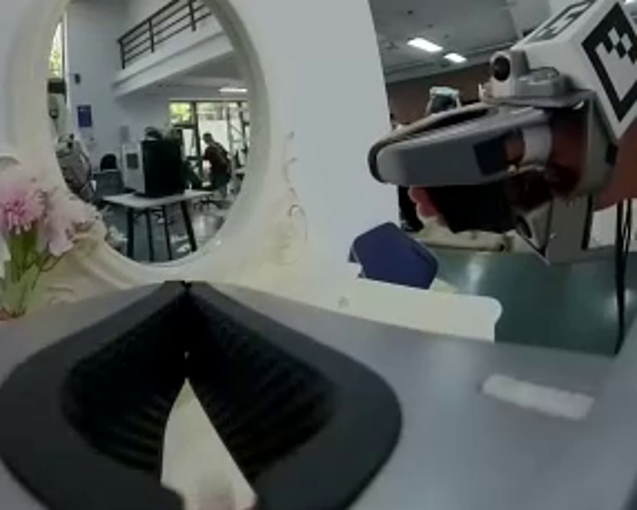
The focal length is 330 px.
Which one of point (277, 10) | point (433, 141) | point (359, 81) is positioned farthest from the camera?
point (359, 81)

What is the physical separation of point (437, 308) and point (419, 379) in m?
0.787

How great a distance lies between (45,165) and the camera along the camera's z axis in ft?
1.060

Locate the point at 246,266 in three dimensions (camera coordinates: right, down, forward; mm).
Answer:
(-142, 26, 699)

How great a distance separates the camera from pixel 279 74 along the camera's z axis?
0.687 metres

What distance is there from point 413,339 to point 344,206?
942mm

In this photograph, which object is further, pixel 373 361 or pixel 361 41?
pixel 361 41

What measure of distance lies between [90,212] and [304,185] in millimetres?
557

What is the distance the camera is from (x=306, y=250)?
2.752 ft

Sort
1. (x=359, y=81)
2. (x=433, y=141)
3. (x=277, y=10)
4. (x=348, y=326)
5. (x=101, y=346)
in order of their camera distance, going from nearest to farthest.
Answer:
(x=101, y=346), (x=348, y=326), (x=433, y=141), (x=277, y=10), (x=359, y=81)

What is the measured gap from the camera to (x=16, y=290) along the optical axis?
27.4 cm

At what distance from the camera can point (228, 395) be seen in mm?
103

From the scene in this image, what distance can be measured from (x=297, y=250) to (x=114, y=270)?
1.450 feet

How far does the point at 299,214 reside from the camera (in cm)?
80.5

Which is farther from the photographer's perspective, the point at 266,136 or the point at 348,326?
the point at 266,136

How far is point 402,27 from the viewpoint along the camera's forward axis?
4.132 m

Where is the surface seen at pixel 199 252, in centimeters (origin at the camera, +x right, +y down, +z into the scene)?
(-21.5, 0.4, 61.9)

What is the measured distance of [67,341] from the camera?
0.217ft

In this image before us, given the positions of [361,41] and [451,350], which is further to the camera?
[361,41]

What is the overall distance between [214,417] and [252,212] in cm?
60.2

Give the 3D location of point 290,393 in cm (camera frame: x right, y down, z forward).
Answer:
(-0.5, 3.2, 8.2)

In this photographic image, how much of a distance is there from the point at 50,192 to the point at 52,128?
15.4 centimetres

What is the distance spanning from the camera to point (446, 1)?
10.392 feet
